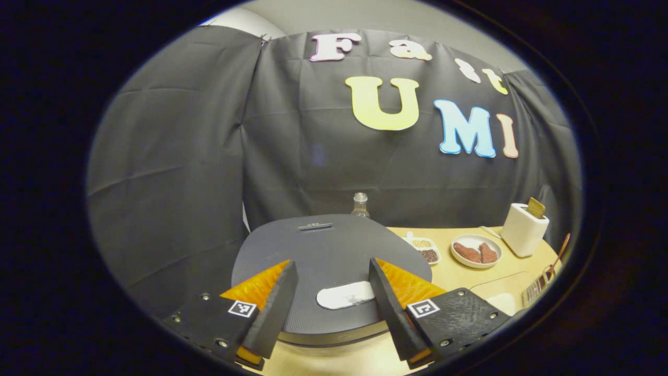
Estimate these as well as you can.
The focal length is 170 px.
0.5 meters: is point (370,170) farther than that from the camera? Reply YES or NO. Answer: YES
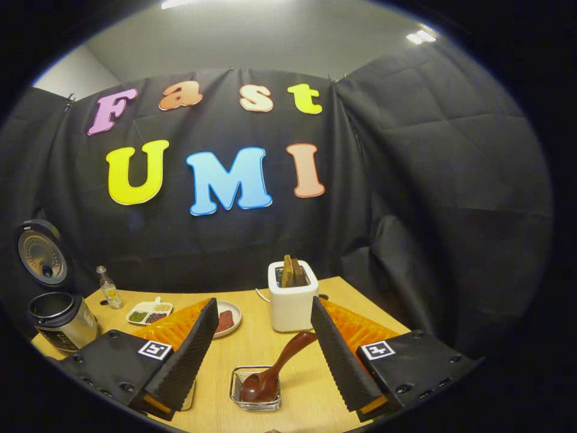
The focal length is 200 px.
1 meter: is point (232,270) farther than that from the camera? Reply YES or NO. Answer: NO
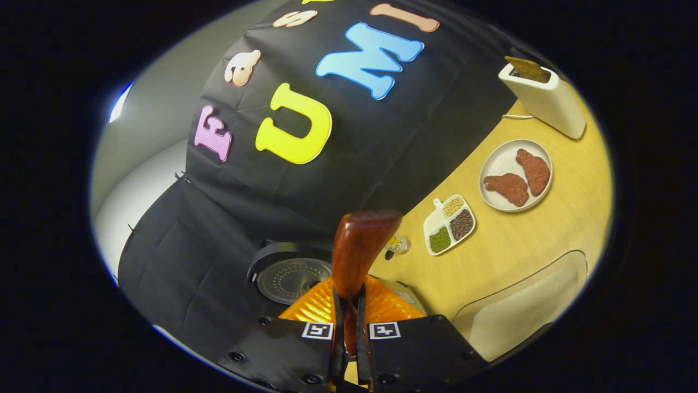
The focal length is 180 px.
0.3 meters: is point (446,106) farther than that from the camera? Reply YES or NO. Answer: YES
